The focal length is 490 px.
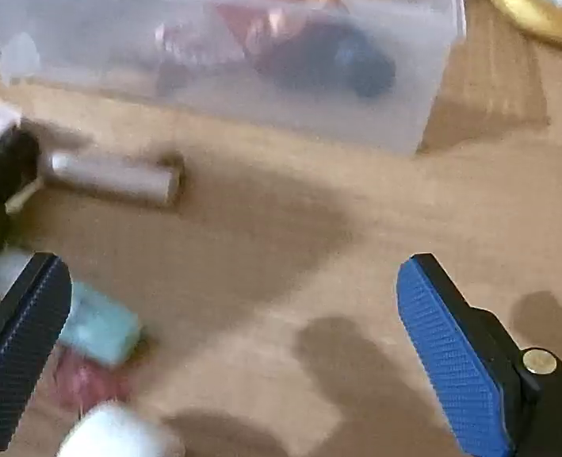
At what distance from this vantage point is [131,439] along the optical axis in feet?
0.408

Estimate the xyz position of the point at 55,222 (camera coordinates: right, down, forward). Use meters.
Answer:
(-0.103, 0.000, 0.209)

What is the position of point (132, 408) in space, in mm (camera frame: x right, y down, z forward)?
(-51, 67, 163)

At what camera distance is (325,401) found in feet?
0.550

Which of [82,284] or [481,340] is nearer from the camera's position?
[481,340]

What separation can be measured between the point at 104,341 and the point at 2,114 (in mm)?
133

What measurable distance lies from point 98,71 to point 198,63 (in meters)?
0.065

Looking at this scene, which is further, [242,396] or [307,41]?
[307,41]

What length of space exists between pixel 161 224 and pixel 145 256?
0.017 meters

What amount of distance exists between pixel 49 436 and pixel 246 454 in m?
0.070

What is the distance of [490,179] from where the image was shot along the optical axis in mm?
226

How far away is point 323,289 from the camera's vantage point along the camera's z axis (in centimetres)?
19.4

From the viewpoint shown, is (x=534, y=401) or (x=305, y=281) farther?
(x=305, y=281)

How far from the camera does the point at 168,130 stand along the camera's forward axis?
0.802 ft

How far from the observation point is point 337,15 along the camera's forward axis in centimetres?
17.8

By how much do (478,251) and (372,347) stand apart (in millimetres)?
65

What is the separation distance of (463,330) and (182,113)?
203 mm

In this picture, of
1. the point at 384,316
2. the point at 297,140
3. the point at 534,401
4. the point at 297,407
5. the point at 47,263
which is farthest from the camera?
the point at 297,140

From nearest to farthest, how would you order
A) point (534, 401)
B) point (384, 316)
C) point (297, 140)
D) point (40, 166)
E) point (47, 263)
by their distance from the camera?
point (534, 401)
point (47, 263)
point (384, 316)
point (40, 166)
point (297, 140)

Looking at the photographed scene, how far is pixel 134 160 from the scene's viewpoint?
0.759ft

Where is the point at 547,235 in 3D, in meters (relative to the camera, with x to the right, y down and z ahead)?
(0.125, 0.008, 0.206)

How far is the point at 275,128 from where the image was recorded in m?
0.246

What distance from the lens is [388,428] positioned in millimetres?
161
